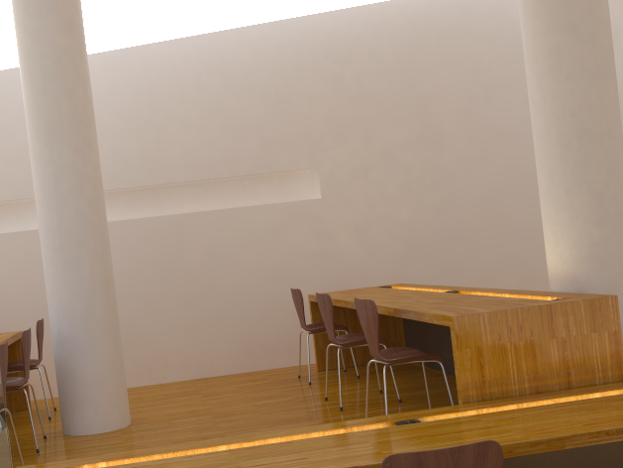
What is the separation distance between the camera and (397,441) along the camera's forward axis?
3231 mm

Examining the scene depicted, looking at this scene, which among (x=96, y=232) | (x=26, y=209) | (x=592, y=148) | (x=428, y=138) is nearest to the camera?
(x=592, y=148)

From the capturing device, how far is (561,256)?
4557 millimetres

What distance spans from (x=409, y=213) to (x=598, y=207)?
10.6 feet

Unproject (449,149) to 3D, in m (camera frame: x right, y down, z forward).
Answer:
(1.18, -0.73, 7.74)

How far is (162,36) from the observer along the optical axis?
291 inches

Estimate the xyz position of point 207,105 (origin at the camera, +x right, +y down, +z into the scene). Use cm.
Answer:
(-87, -107, 733)

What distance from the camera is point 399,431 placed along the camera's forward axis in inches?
134

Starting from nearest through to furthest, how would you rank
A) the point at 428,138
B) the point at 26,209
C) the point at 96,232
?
the point at 96,232
the point at 26,209
the point at 428,138

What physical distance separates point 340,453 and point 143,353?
429cm

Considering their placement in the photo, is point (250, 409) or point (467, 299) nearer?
point (467, 299)

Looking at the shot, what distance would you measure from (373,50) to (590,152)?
348 centimetres

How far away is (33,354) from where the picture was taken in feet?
22.9

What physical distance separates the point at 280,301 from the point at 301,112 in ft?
5.27

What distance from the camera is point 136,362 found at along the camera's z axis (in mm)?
7130

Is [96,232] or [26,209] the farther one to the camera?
[26,209]

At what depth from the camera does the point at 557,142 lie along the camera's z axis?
4.53 m

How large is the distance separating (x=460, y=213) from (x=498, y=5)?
1.84m

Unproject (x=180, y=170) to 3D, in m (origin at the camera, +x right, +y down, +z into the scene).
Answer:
(-1.09, -0.53, 7.27)

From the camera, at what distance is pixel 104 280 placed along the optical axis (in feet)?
17.5

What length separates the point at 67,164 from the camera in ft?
17.2

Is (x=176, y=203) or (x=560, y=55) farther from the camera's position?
(x=176, y=203)

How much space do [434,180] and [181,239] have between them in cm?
223
